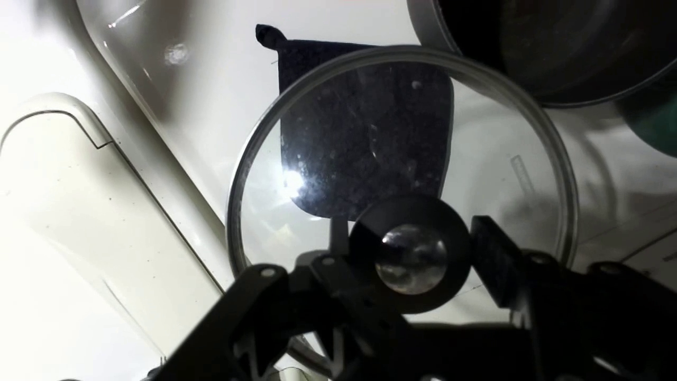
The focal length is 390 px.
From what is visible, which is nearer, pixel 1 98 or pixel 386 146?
pixel 386 146

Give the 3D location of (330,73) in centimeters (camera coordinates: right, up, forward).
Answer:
(-0.6, 6.0, 19.5)

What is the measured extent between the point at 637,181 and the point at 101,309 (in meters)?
0.578

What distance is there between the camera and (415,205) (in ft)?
0.510

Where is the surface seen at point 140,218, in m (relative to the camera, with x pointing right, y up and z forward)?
(-0.201, -0.026, 0.389)

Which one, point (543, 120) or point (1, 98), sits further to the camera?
point (1, 98)

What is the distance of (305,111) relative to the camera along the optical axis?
0.198m

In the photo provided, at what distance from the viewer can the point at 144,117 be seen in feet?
1.205

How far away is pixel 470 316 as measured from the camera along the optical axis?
42.7 cm

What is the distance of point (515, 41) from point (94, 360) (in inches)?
22.50

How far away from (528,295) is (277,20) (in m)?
0.313

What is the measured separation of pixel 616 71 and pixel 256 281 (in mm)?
296

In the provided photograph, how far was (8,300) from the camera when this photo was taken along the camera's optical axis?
17.28 inches

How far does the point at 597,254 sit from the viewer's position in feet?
1.328

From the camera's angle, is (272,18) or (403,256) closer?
(403,256)

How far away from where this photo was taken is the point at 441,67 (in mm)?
195

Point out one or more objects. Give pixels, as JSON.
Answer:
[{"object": "lid", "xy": [502, 164]}]

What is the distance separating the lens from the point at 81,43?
1.135 ft
